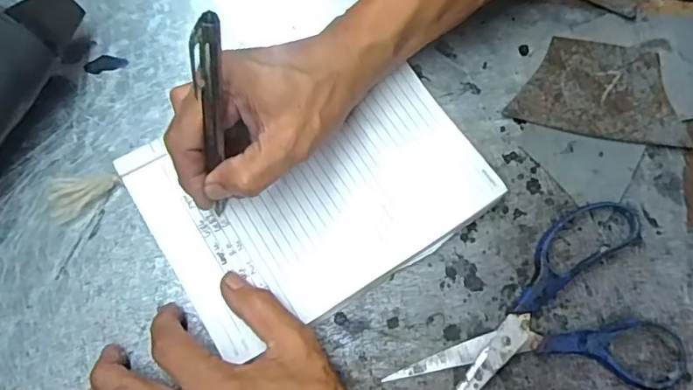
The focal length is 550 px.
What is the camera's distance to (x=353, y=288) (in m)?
0.326

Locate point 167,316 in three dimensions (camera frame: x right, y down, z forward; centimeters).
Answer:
(-10.1, 6.8, 30.7)

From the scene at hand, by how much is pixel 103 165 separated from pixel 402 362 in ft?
0.744

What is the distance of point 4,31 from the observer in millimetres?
315

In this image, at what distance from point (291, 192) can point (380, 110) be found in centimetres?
8.0

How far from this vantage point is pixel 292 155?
0.970 ft

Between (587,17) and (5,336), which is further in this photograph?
(587,17)

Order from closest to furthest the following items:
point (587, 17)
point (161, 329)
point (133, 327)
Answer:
point (161, 329), point (133, 327), point (587, 17)

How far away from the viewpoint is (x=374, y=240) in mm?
333

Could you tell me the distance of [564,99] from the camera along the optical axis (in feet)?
1.181

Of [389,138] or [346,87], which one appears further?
[389,138]

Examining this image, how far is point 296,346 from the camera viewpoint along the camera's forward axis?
293mm

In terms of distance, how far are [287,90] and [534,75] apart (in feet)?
0.574

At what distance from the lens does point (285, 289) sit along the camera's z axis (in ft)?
1.070

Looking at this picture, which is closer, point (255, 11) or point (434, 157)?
point (434, 157)

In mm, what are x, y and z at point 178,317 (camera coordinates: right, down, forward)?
(-95, 69, 308)

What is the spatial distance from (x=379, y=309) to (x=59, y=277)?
19.8 centimetres

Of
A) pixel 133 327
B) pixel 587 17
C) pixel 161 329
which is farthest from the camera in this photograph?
pixel 587 17

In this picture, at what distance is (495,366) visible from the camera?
31.8 cm

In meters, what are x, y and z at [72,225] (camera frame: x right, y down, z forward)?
(-0.173, 0.019, 0.345)

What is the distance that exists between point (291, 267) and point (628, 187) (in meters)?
0.218

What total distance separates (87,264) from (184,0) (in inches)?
7.59

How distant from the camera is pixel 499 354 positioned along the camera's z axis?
1.047 ft
